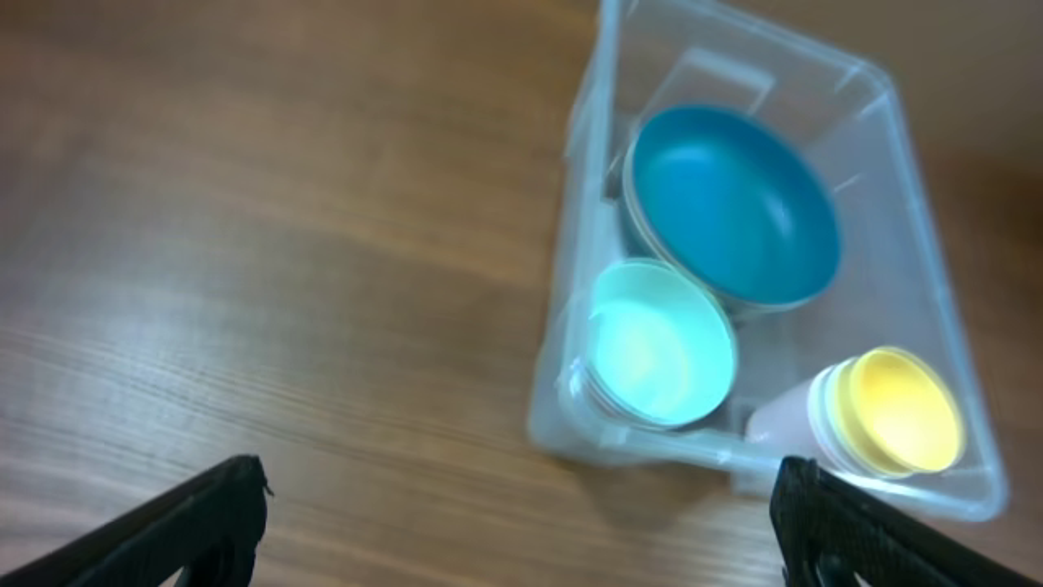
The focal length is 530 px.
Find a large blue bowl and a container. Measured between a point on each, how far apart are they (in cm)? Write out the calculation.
Large blue bowl: pixel (729, 209), depth: about 49.2 cm
Container: pixel (686, 51), depth: about 47.4 cm
Offset across the image: about 14.7 cm
Depth offset = 49.2 - 47.4 = 1.8 cm
Distance = sqrt(offset across the image^2 + depth offset^2) = sqrt(14.7^2 + 1.8^2) = 14.8 cm
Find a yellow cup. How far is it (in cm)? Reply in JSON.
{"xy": [897, 410], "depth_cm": 32.1}
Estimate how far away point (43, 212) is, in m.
0.355
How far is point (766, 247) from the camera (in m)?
0.480
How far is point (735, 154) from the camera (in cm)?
49.7
